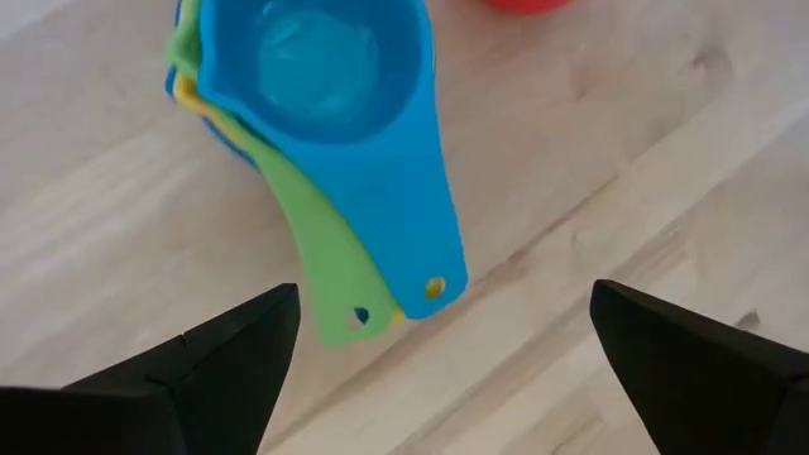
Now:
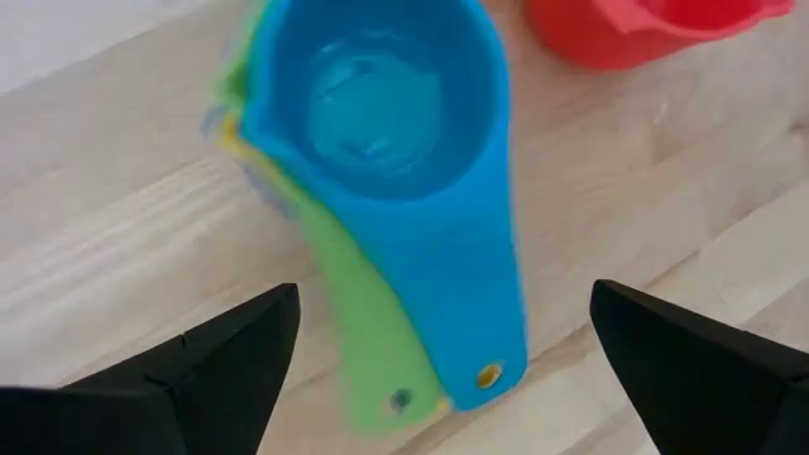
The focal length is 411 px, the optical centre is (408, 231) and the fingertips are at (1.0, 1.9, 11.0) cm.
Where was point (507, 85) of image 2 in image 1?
[430, 38]
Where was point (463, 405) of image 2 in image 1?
[415, 315]
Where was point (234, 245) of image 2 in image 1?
[204, 197]
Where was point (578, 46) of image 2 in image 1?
out of view
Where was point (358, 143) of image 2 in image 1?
[305, 94]
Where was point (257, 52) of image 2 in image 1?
[202, 17]
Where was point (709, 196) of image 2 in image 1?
[626, 125]
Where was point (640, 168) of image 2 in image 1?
[564, 102]
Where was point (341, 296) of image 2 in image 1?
[304, 232]
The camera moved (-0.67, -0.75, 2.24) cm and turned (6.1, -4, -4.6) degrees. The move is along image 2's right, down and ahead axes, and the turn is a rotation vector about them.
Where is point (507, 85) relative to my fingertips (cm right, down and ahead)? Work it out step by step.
Match in image 1: (430, 38)
Lens distortion: small
Without the rotation = (430, 38) rotated by (-6.1, 4, 4.6) degrees = (471, 91)
Parallax in x = 471 - 507 = -36 px
Pixels from centre = 471 - 408 = 63 px
Depth = (focal length × move right - pixels from centre × move ahead) / parallax = (411 × (-0.67) - 63 × 2.24) / (-36) = (-275.37 - 141.12) / (-36) = -416.49 / (-36) = 11.6 cm
Right of the camera = (x - centre x) × depth / focal length = (507 - 408) × 11.6 / 411 = 2.8 cm
Down from the camera = (y - centre y) × depth / focal length = (85 - 231) × 11.6 / 411 = -4.1 cm
Offset = (right, down, depth) - fingertips = (2.8, -4.1, 11.6) - (1.0, 1.9, 11.0) = (1.8, -6.0, 0.6) cm
Between the fingers? no
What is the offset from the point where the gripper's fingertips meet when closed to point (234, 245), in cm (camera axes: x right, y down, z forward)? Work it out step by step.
Match in image 1: (204, 197)
Lens distortion: small, but the point shifts too little to triangulate reliably
Estimated depth ≈ 15.2 cm
Right of the camera = (x - centre x) × depth / focal length = (234 - 408) × 15.2 / 411 = -6.4 cm
Down from the camera = (y - centre y) × depth / focal length = (245 - 231) × 15.2 / 411 = 0.5 cm
Offset = (right, down, depth) - fingertips = (-6.4, 0.5, 15.2) - (1.0, 1.9, 11.0) = (-7.4, -1.4, 4.2) cm
Between the fingers? no
